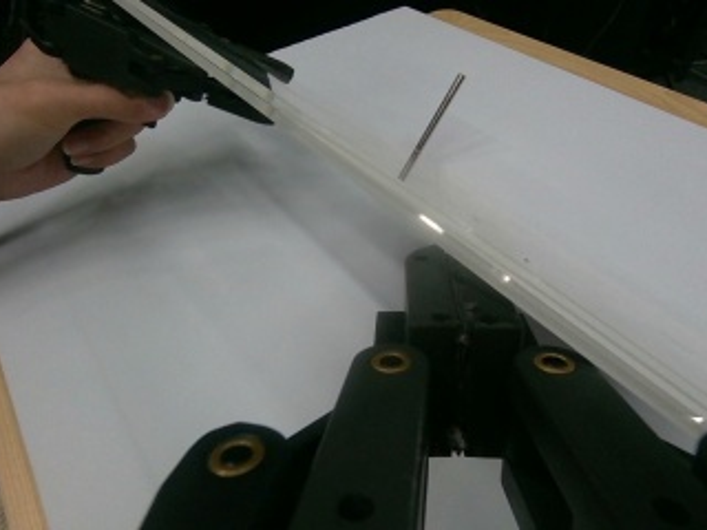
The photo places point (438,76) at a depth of 0.469 metres.
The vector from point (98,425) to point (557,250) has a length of 0.276 metres.
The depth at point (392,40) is 0.533 metres.
